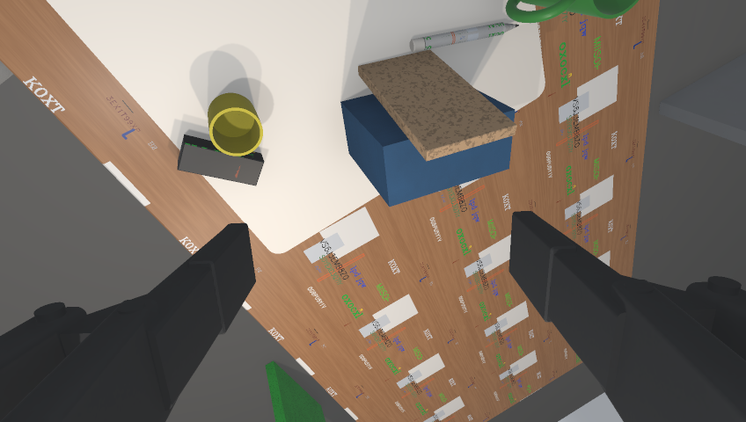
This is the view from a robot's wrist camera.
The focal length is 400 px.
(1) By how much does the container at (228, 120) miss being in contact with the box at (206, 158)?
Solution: Around 0.7cm.
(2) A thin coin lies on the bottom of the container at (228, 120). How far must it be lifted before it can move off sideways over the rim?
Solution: Around 3.7cm.
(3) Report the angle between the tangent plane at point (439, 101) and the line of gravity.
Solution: Around 11 degrees.
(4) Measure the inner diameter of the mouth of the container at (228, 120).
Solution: Around 3.8cm.
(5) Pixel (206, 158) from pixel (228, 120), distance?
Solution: Around 4.0cm.
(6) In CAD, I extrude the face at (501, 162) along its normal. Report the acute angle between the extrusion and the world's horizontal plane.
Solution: Around 90 degrees.
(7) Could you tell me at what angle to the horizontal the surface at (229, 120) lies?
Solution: Around 0 degrees.
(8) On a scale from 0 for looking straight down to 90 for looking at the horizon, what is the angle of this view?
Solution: Around 39 degrees.
